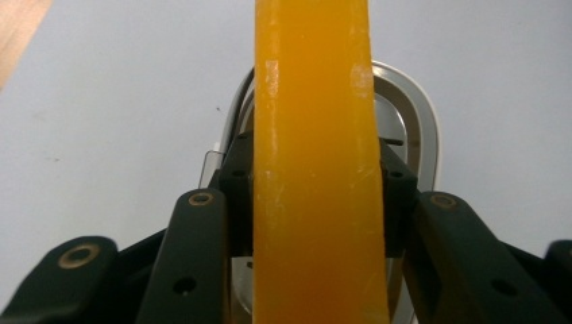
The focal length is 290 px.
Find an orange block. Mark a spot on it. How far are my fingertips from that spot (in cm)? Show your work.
Where the fingertips would meet: pixel (299, 149), depth ≈ 10.8 cm
Orange block: pixel (313, 168), depth ≈ 7.4 cm
Ahead = object depth - fingertip depth = 7.4 - 10.8 = -3.4 cm
Right of the fingertips ≈ 0.2 cm
Down from the fingertips ≈ 0.6 cm
Straight-line distance = √(ahead² + right² + down²) = √((-3.4)² + 0.2² + 0.6²) = 3.5 cm
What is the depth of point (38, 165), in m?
0.174
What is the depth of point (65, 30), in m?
0.187
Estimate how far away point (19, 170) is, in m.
0.174
